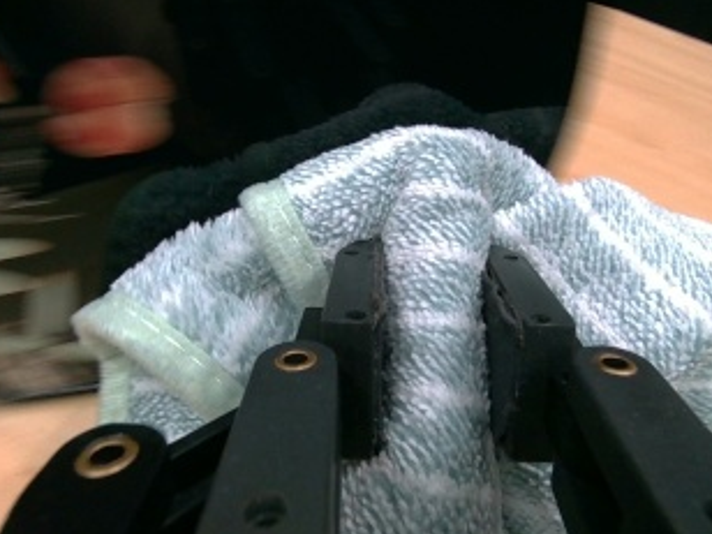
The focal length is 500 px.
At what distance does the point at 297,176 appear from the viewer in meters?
0.099

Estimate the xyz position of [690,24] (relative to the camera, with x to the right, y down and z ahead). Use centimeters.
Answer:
(84.0, -61.2, 120.7)

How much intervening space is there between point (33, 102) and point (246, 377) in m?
0.061

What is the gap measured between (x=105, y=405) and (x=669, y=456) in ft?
0.294

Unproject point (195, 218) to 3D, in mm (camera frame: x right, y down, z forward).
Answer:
(-31, -9, 98)

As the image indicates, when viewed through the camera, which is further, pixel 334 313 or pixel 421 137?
pixel 421 137

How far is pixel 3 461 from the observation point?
0.125 metres

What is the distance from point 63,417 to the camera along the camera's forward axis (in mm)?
133

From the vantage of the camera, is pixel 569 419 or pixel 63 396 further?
pixel 63 396

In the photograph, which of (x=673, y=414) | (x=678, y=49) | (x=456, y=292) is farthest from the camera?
(x=678, y=49)

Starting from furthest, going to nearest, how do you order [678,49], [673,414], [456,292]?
[678,49] → [456,292] → [673,414]

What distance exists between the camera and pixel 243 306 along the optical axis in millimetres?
99

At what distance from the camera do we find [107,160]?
0.101m

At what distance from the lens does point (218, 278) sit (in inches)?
3.94

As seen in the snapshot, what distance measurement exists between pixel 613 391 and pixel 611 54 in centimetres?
33.3

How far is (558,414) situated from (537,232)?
0.142 ft

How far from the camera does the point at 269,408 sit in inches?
2.43

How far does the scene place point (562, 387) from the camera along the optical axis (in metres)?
0.071

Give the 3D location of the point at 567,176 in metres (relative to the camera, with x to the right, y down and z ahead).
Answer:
(0.097, -0.041, 0.223)

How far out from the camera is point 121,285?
9.9 centimetres

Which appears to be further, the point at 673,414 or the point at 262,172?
the point at 262,172
